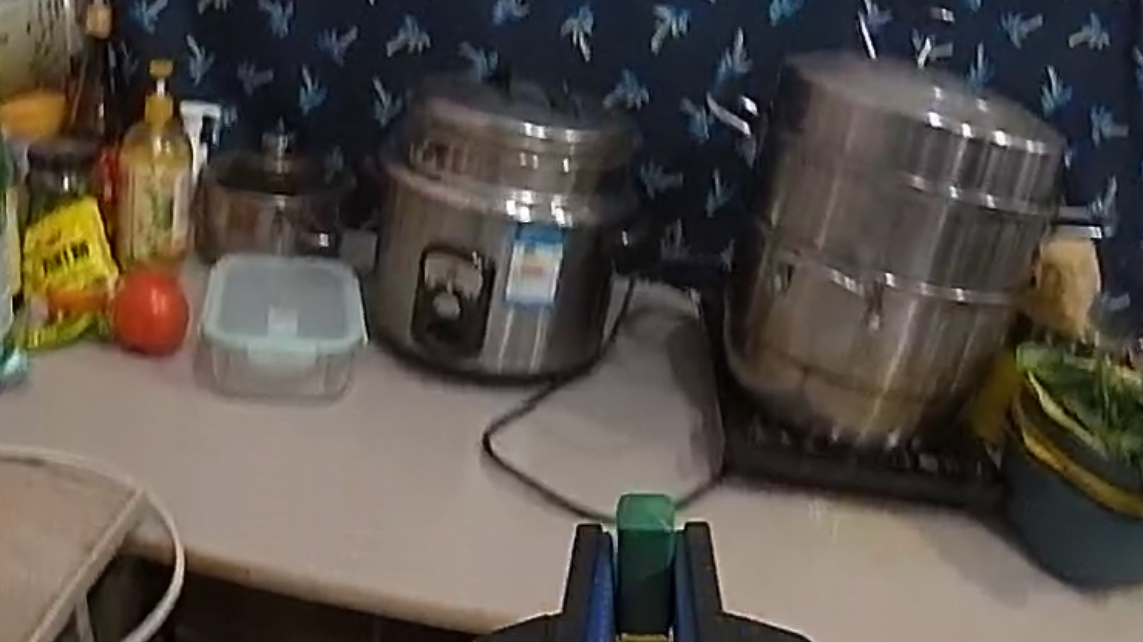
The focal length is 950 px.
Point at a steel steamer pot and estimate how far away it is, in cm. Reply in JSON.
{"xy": [901, 196], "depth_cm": 75.4}
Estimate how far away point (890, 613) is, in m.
0.705
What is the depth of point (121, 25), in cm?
104.2
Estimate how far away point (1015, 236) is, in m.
0.777
